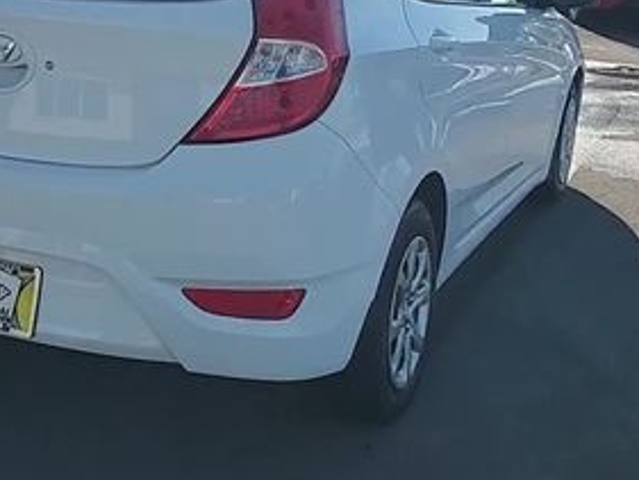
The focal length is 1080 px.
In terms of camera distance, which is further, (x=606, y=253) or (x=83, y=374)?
(x=606, y=253)

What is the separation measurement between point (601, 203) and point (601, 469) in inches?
120

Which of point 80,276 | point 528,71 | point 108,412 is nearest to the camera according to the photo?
point 80,276

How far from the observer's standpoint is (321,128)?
288 cm

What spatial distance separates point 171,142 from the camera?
9.25 feet

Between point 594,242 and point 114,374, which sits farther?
point 594,242

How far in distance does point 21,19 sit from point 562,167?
13.0ft

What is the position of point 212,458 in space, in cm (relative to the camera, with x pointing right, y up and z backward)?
(-32, -64, -324)

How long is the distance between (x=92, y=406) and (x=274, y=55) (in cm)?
134

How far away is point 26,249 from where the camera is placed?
2882 millimetres

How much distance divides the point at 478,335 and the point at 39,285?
75.7 inches

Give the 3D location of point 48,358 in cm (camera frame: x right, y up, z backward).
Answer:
(-94, -41, -373)

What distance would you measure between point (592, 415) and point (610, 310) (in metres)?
1.01

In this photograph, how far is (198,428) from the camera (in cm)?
340

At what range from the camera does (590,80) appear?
10.4m

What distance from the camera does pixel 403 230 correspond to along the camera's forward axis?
3344 mm

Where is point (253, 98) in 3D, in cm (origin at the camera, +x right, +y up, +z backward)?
(-17, 37, -281)

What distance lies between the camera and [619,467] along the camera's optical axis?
11.2 ft

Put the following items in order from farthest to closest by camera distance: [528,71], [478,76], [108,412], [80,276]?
[528,71] → [478,76] → [108,412] → [80,276]

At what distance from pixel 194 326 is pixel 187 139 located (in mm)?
498

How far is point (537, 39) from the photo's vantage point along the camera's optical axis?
5.01 meters

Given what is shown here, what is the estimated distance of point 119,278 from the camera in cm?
285

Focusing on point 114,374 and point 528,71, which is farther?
point 528,71
